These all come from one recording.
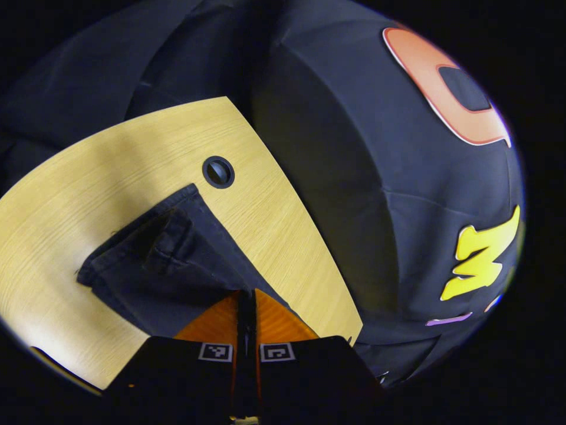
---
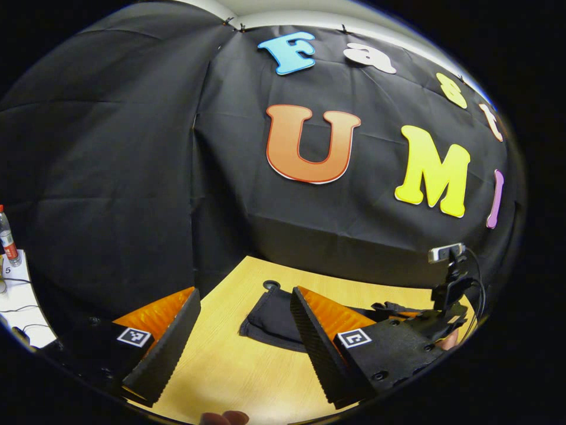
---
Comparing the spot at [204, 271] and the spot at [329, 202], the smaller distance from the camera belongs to the spot at [329, 202].
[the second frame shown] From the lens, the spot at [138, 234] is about 19.1 inches away.
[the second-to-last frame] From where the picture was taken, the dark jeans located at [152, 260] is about 6.4 inches away.
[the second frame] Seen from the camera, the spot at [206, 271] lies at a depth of 28.9 inches.
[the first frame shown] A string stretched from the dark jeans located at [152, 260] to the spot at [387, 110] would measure 16.1 inches.
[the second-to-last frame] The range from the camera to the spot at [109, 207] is 5.5 inches.
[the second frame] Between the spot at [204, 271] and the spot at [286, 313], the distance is 18.0 inches.
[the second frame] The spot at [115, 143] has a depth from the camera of 13.7 inches.
